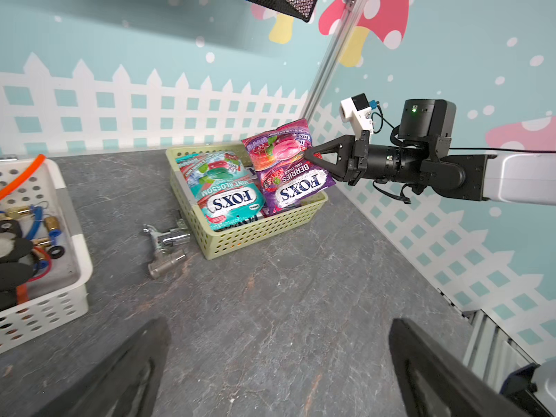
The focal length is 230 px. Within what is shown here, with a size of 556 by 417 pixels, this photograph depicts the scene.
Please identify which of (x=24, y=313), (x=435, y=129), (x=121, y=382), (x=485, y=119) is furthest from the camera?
(x=485, y=119)

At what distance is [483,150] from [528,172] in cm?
30.1

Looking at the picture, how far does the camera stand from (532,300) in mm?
519

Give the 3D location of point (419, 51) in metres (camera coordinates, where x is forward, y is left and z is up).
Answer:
(0.574, -0.352, 0.366)

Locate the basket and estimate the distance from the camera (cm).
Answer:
(255, 235), 44.4 cm

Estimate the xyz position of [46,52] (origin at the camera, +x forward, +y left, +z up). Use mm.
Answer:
(368, 377, 238)

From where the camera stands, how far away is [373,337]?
43.2cm

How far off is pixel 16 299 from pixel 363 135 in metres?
0.468

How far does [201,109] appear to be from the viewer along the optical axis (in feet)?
1.980

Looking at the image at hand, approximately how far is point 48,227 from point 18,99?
23.1cm

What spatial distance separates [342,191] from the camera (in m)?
0.824

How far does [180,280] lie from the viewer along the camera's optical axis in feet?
1.222

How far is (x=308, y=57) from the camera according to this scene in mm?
703

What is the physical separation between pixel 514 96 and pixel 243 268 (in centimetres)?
62.8

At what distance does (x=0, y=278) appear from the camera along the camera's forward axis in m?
0.232

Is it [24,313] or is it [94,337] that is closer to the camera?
[24,313]

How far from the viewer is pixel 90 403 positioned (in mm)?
60

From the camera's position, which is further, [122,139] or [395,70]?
[395,70]
